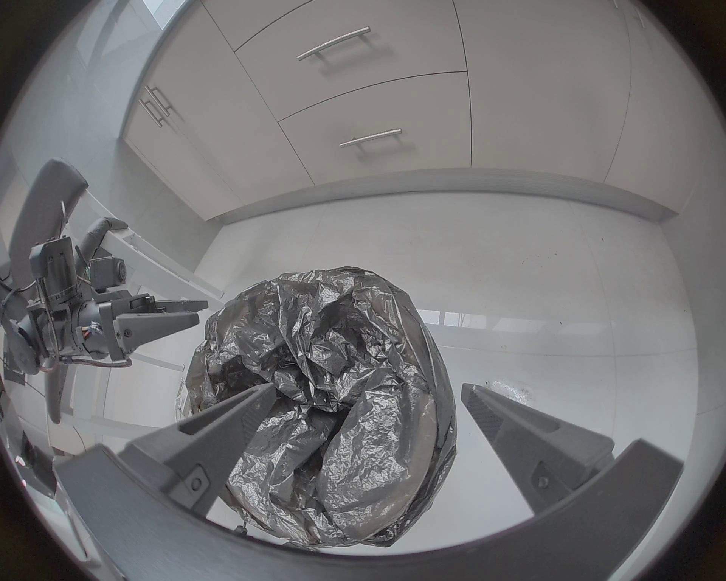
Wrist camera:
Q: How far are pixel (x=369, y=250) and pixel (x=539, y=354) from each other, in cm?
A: 44.8 centimetres
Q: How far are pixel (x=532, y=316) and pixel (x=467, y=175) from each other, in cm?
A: 39.8 centimetres
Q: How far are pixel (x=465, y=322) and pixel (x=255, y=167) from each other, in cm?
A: 74.8 centimetres
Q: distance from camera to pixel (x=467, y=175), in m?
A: 0.456 metres
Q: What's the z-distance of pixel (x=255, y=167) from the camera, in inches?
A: 20.9 inches
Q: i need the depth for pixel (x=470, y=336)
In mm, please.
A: 337 millimetres
